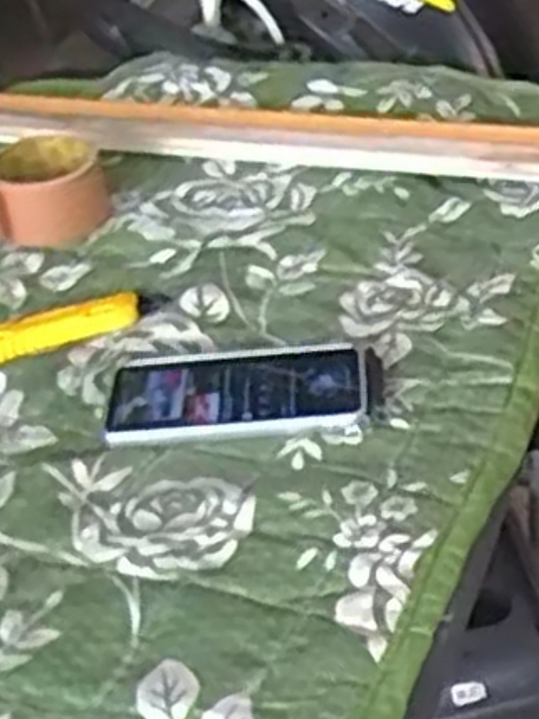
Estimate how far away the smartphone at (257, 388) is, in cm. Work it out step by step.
Opposite edges: (106, 405), (373, 386)
Actual size parallel to the image plane ≈ 16.5 cm
Size in the image = sqrt((373 - 106)^2 + (405 - 386)^2) = 268 px
Focal length ≈ 1130 px
Distance = focal length * actual size / size in the image = 1130 * 16.5 / 268 = 69.6 cm
